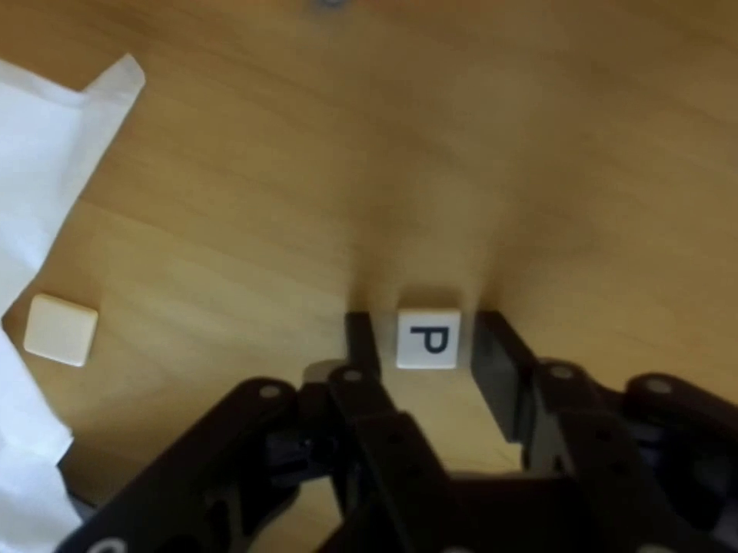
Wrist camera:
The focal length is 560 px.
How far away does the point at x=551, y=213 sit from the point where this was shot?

6.4 inches

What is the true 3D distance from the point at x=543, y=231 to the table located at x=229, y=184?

3.5 inches

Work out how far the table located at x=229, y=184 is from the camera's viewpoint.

6.1 inches

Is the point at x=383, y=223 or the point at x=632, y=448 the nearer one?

The point at x=632, y=448

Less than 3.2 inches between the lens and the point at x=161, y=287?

No

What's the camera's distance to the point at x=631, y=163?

6.3 inches

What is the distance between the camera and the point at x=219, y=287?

6.5 inches

